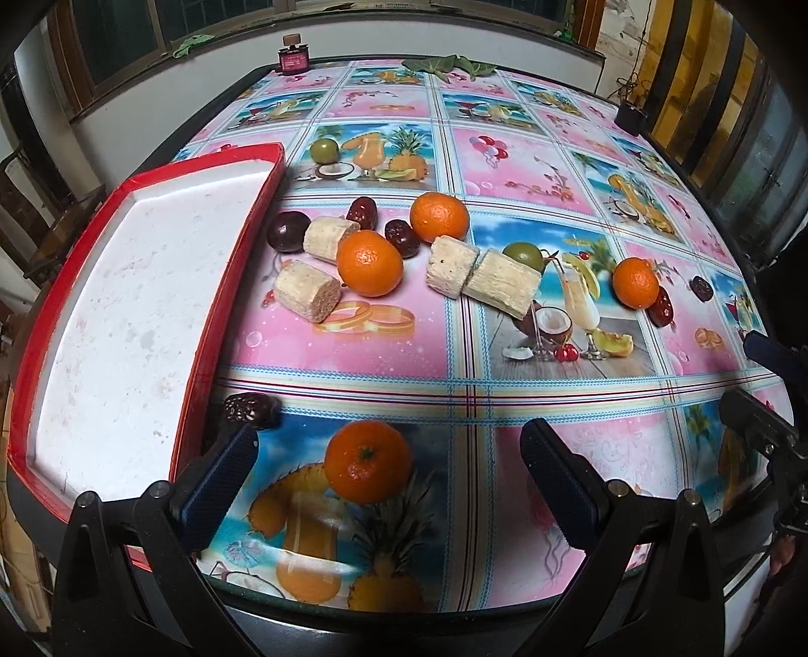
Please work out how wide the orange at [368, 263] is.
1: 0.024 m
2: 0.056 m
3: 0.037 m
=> 3
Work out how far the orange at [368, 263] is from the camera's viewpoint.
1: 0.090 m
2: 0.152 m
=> 2
